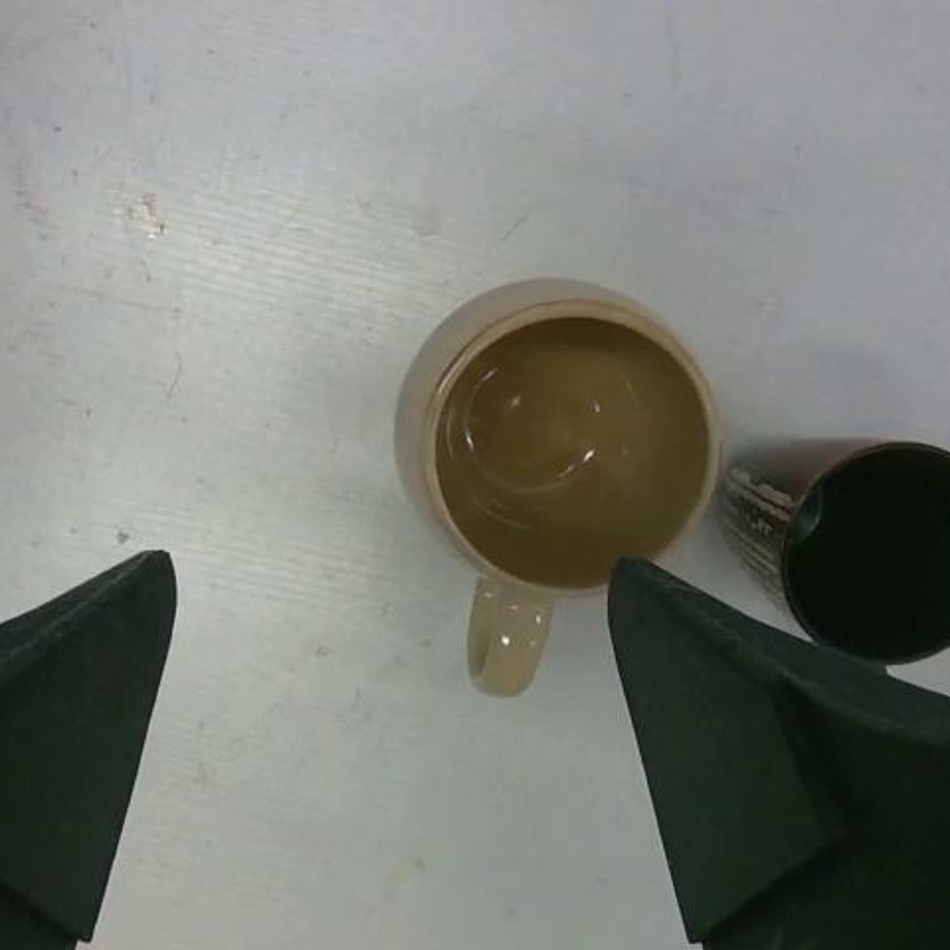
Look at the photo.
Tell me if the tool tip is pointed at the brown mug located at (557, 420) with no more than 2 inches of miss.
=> No.
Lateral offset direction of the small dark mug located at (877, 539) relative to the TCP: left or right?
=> right
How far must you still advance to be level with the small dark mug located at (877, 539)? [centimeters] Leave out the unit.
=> 7.8
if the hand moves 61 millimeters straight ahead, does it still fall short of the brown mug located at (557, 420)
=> Yes.
